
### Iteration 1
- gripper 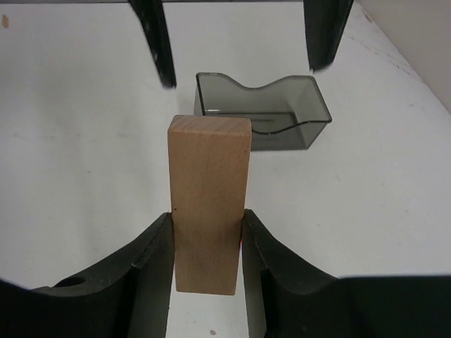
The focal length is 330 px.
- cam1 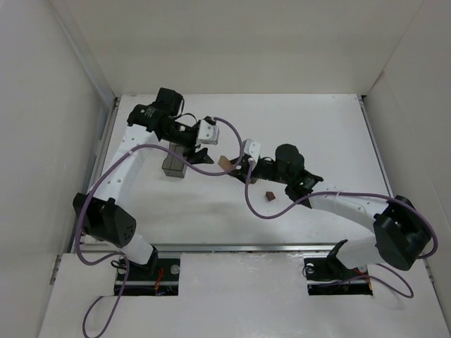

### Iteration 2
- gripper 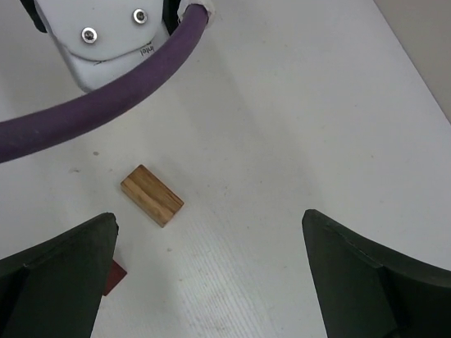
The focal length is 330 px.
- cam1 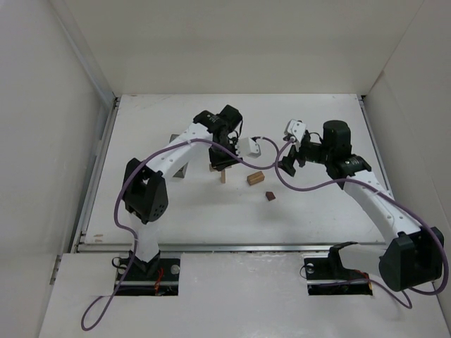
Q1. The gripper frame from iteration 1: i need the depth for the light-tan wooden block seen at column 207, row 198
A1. Around 0.132 metres.

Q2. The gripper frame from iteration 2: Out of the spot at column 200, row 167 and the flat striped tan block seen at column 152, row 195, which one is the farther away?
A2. The spot at column 200, row 167 is further.


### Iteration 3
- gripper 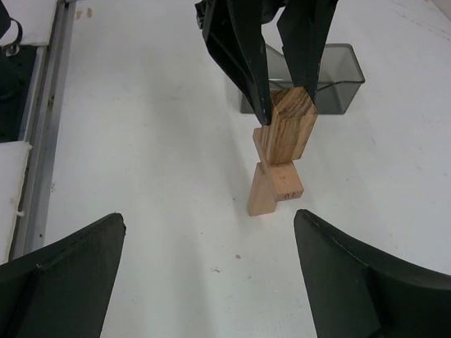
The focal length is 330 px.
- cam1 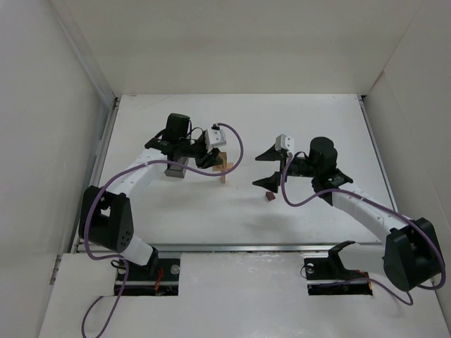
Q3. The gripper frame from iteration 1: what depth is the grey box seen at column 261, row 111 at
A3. 0.470 metres or so.

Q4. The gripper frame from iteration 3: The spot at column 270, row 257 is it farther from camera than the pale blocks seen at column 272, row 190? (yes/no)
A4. Yes

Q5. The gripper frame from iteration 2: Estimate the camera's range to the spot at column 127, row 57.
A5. I'd estimate 0.124 metres.

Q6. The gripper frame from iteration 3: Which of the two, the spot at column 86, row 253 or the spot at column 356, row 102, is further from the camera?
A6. It would be the spot at column 356, row 102.

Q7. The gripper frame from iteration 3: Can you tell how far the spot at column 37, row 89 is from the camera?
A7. Estimated at 0.474 metres.

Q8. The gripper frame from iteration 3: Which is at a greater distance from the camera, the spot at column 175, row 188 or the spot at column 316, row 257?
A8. The spot at column 175, row 188 is further.

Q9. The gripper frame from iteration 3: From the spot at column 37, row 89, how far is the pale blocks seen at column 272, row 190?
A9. Around 0.397 metres.

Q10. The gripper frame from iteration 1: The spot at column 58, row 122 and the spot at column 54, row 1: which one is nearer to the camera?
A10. The spot at column 58, row 122 is nearer.

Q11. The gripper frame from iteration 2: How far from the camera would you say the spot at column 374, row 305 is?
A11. Around 0.081 metres.

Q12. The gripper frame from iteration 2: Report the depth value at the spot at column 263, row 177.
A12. I'd estimate 0.385 metres.

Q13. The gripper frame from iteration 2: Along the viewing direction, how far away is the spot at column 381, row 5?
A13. Estimated at 0.520 metres.

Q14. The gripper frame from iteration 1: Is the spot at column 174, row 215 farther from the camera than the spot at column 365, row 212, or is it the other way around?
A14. That's the spot at column 365, row 212.

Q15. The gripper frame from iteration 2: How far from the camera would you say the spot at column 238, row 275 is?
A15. Roughly 0.341 metres from the viewpoint.

